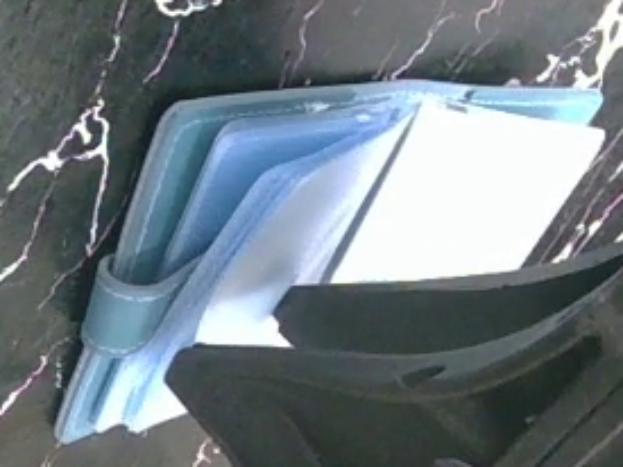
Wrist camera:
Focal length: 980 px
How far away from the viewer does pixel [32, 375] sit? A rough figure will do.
~23cm
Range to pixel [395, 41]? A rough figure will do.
~25cm
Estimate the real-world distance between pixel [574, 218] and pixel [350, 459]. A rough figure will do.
~22cm
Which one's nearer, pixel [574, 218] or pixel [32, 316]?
pixel [32, 316]
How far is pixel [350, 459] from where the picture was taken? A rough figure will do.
~22cm
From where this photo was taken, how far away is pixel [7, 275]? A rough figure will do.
~20cm
